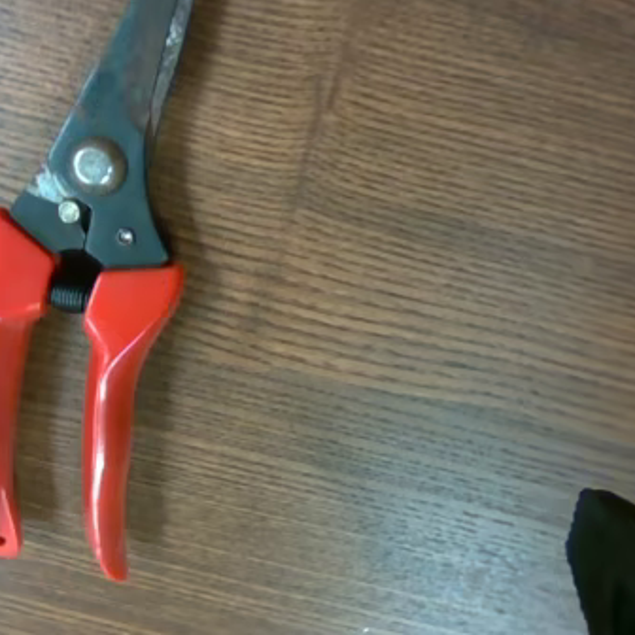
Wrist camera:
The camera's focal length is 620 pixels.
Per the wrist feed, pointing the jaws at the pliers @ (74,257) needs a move up.
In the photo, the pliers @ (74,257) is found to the left of the gripper.
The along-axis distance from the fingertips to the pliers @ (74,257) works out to 7.5 cm.
